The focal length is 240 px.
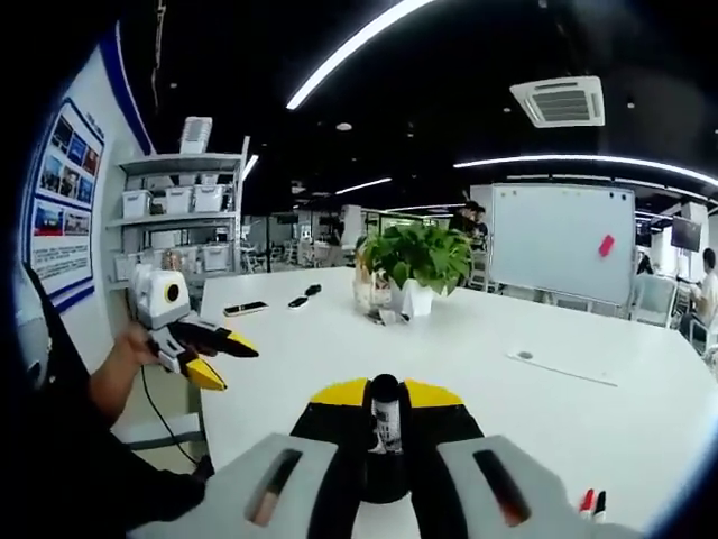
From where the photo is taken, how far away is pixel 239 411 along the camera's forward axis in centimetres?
27.2

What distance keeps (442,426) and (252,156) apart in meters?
4.96

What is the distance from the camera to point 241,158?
1828 mm

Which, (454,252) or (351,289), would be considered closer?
(454,252)

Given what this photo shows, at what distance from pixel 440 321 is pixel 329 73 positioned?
2500 mm

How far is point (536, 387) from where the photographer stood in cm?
32.8

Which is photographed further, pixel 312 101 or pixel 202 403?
pixel 312 101

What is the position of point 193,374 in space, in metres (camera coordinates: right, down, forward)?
(-0.198, 0.108, 0.182)

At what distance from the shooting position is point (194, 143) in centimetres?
162.9

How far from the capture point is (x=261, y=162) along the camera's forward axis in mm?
4027

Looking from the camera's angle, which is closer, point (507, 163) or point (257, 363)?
point (257, 363)

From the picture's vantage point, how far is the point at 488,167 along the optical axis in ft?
13.10

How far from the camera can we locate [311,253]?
19.074 feet

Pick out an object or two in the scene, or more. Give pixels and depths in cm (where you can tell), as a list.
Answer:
- whiteboard (561, 241): 97.8 cm
- black-capped marker (385, 421)

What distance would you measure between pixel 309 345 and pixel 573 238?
4.302ft

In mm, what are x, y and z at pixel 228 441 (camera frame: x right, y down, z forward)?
(-193, 218, 204)

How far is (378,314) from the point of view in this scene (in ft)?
2.44

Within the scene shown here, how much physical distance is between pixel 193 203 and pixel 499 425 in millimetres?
2582
